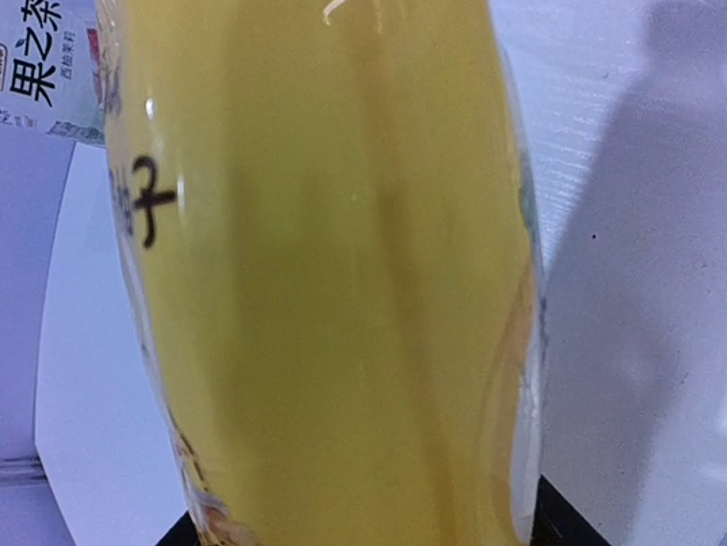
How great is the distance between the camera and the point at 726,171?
0.346ft

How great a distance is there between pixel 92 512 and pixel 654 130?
580 mm

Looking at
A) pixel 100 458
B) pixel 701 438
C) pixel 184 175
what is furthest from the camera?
pixel 100 458

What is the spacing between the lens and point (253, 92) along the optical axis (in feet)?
0.16

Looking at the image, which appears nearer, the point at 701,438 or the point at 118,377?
the point at 701,438

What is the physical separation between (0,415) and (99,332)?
0.38 meters

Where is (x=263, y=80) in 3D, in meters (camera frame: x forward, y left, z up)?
(0.049, 0.012, 0.022)

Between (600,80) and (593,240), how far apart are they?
5.5 centimetres

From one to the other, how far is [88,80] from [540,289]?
0.26 m

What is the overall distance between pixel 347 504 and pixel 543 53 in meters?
0.16

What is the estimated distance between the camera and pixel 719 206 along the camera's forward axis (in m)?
0.11

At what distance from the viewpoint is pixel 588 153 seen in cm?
13.5

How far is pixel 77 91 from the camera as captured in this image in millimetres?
218

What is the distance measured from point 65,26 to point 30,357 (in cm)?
55.9

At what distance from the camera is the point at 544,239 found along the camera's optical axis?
0.14 m

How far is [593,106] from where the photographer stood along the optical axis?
0.13m

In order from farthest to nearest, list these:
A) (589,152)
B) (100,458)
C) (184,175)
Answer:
(100,458) > (589,152) > (184,175)

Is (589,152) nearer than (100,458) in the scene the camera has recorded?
Yes

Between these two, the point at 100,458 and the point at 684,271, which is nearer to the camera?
the point at 684,271

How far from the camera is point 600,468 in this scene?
125 mm

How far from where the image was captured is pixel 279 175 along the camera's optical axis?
0.05 meters

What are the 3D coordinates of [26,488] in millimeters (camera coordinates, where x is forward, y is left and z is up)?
(509, 494, -328)

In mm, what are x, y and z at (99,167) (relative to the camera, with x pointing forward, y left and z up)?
(436, 286, 111)
